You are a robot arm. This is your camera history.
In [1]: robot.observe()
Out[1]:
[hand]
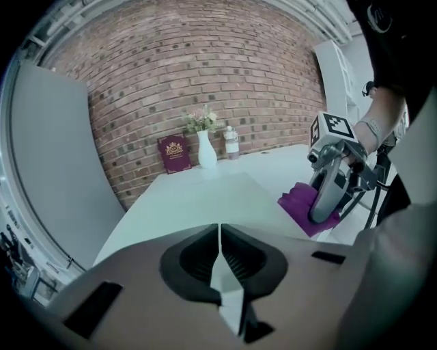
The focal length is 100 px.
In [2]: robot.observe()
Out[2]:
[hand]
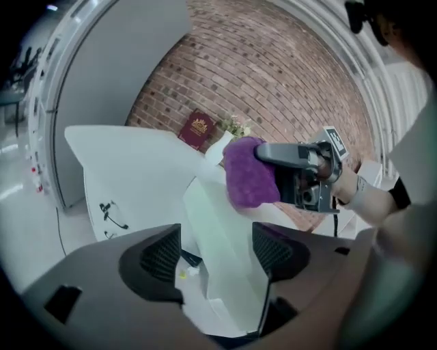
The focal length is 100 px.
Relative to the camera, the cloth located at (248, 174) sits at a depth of 14.4 centimeters.
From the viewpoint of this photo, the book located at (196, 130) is 60.6 centimeters away.
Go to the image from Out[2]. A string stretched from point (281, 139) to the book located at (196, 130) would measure 59.3 centimeters.
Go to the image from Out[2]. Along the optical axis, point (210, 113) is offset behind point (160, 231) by 55.3 centimeters.
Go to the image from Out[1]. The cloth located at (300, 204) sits 13.1 centimeters from the camera.
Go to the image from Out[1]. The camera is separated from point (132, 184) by 61.1 centimeters.
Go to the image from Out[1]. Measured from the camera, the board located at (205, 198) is 31.7 centimeters away.
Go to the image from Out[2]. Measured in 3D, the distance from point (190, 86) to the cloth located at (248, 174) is 74.5 centimeters.
